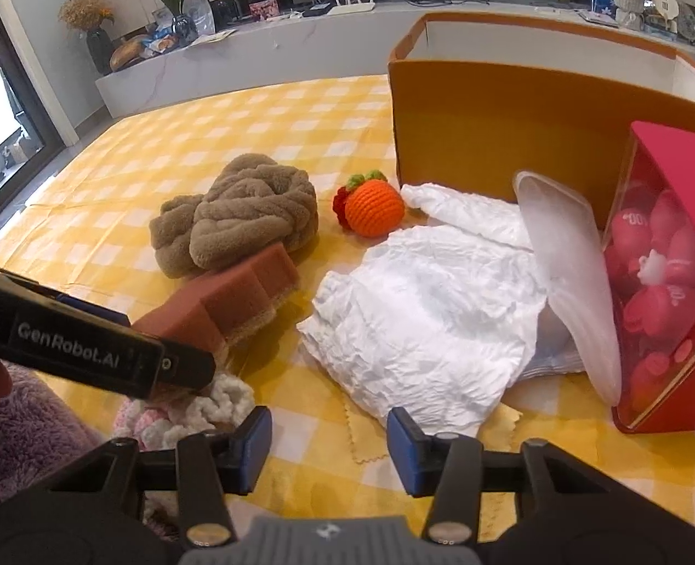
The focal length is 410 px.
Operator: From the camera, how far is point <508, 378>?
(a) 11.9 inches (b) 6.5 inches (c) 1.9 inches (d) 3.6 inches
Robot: (b) 6.5 inches
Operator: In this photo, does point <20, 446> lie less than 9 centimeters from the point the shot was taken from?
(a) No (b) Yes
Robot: (a) No
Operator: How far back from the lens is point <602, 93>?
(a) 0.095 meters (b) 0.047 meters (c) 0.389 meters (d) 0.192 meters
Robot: (d) 0.192 meters
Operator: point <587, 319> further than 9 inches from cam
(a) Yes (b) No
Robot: (b) No
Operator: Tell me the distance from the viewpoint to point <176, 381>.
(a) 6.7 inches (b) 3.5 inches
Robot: (a) 6.7 inches
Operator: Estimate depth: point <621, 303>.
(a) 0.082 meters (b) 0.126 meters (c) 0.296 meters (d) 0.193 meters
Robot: (d) 0.193 meters
